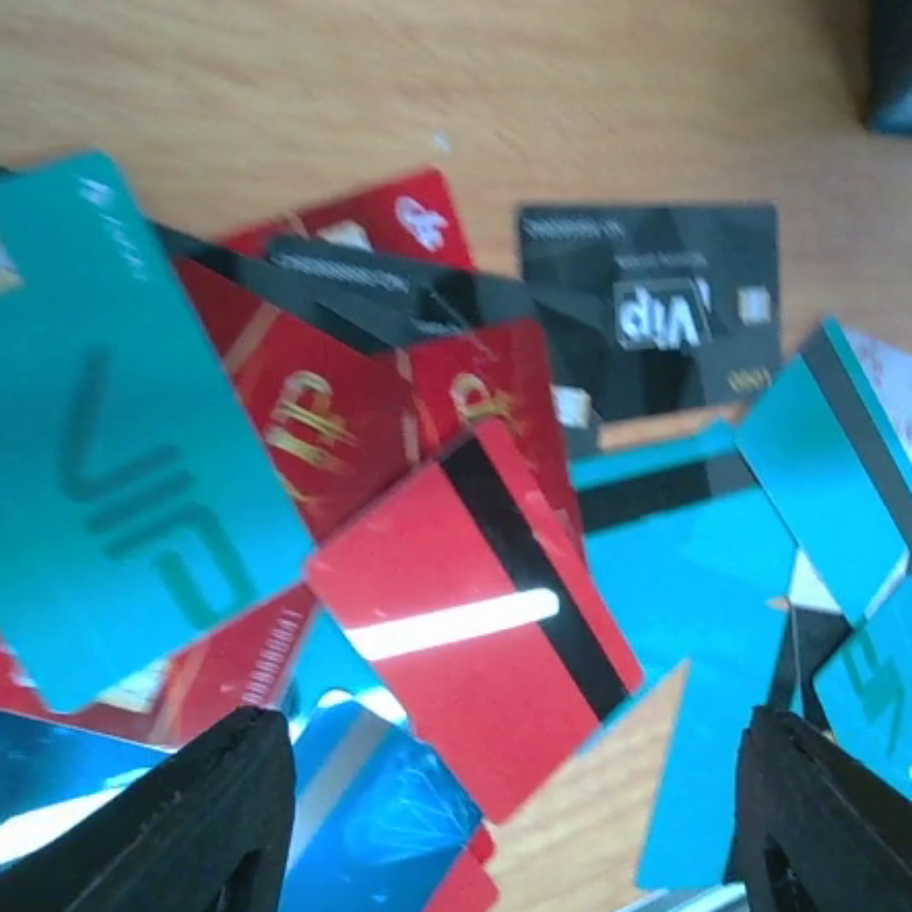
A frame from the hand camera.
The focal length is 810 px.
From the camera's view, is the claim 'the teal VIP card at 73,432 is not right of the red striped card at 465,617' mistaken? no
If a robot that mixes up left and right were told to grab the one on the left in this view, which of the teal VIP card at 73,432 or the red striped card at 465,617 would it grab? the red striped card
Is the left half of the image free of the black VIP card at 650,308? yes
